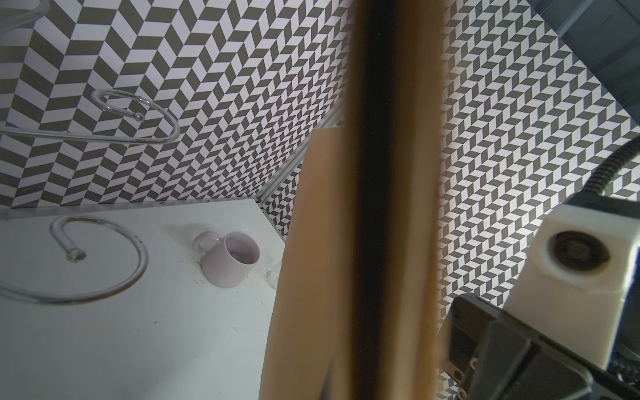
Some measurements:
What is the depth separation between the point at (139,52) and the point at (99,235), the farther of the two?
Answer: 10.4 centimeters
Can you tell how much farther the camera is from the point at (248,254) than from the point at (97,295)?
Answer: 19.7 centimeters
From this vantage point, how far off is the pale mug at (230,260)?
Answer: 48.3 centimeters
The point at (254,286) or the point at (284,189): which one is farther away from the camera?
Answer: the point at (284,189)
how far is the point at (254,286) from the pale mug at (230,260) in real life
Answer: 13.5 centimeters
